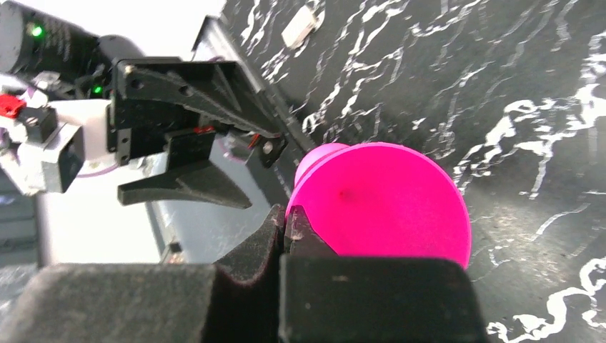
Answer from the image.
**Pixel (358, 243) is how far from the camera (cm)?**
20

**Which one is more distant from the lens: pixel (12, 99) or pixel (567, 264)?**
pixel (567, 264)

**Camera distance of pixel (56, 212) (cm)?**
212

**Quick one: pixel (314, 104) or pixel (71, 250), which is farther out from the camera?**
pixel (71, 250)

